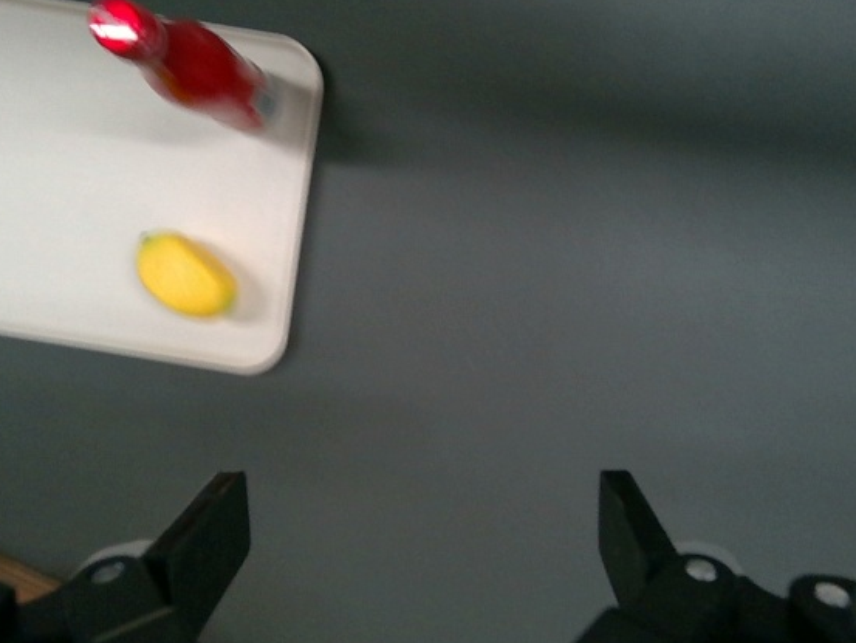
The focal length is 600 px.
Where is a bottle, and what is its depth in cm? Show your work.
Position in the image: (186, 58)
Opposite edges: (163, 97), (195, 21)
Size in pixels = √((195 − 163)² + (97 − 21)²) = 82 px
Actual size ≈ 4.8 cm
Distance = focal length × actual size / size in pixels = 600 × 4.8 / 82 = 35.1 cm
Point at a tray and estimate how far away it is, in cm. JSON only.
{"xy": [44, 199], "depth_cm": 48.0}
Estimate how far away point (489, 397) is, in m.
0.50
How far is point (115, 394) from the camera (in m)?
0.50
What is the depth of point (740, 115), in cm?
47.9
